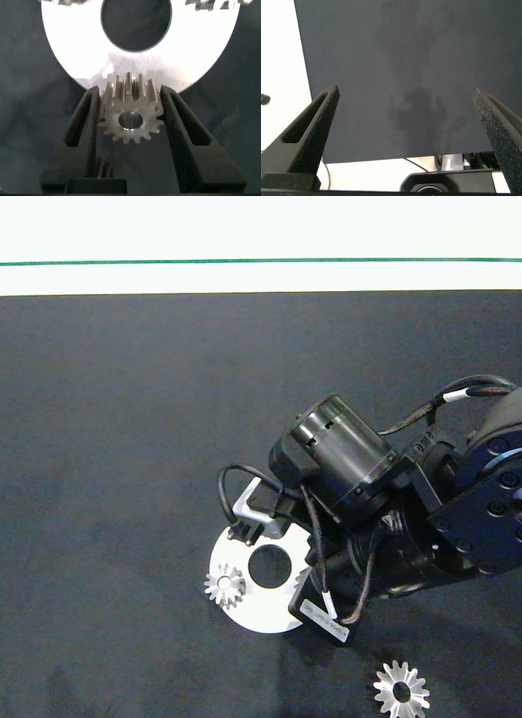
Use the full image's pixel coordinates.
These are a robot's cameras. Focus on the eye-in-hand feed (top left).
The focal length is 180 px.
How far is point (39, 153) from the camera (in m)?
0.205
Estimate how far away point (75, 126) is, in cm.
8.8
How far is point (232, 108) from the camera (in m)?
0.157
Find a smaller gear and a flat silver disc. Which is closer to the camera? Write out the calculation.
Smaller gear: pixel (130, 115), depth ≈ 11.4 cm
Flat silver disc: pixel (76, 50), depth ≈ 14.3 cm
Depths: 11.4 < 14.3
Answer: smaller gear
